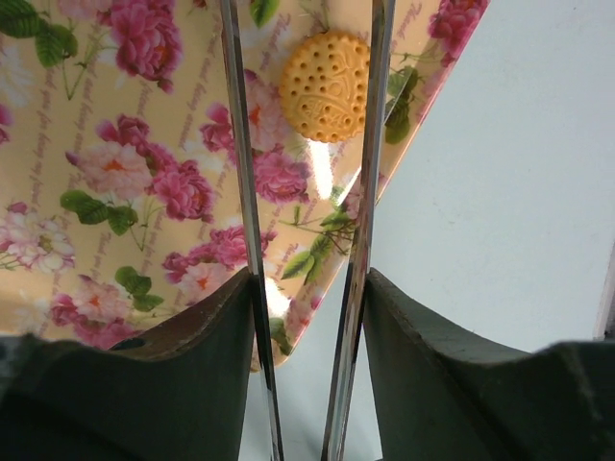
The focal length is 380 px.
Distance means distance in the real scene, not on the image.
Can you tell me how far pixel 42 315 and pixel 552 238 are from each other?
0.330 metres

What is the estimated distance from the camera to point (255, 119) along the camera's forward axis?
18.0cm

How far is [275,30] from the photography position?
0.527 ft

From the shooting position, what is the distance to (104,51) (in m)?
0.156

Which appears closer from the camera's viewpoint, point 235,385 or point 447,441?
point 447,441

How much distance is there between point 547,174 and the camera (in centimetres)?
22.6

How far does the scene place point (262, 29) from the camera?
16.0 cm

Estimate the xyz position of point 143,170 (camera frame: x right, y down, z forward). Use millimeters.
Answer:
(-83, -31, 185)

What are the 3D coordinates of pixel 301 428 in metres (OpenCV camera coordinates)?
(-0.009, 0.177, 0.337)

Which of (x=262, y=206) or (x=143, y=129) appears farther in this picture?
(x=262, y=206)

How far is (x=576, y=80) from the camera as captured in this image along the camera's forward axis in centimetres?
19.6

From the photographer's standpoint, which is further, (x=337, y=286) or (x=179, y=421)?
(x=337, y=286)

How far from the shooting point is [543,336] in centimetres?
31.4

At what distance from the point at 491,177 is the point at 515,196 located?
0.025m

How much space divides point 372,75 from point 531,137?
0.112 m

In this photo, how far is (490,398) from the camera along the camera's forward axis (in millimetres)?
49

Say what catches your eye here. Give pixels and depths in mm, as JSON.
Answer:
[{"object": "floral tray", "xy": [125, 173], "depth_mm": 184}, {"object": "round yellow biscuit cake", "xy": [325, 84], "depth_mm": 166}]

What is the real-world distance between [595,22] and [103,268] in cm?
28.7
